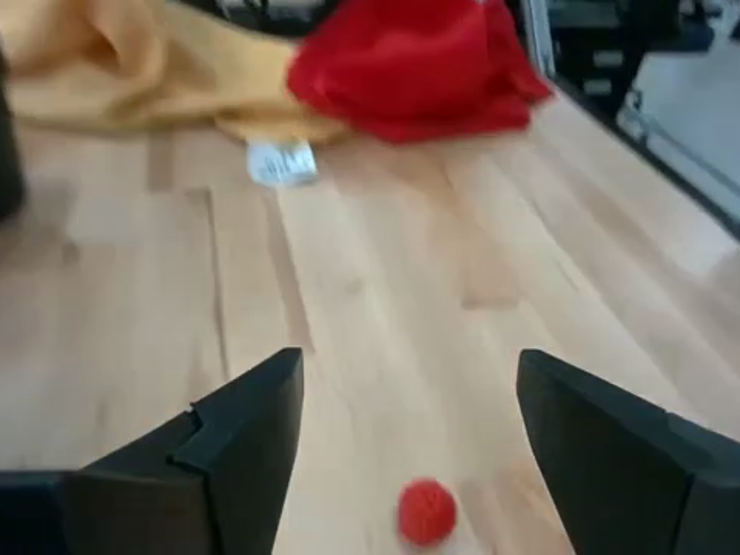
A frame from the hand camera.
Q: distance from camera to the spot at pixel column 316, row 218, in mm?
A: roughly 351 millimeters
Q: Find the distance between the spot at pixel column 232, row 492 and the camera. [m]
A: roughly 0.065 meters
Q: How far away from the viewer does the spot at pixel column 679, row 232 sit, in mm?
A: roughly 381 millimeters
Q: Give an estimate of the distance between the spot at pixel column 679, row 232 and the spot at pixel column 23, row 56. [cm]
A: roughly 53.6 centimeters
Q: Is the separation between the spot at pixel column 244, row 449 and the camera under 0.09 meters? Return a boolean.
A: true
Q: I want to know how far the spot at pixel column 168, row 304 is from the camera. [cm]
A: roughly 28.1 centimeters
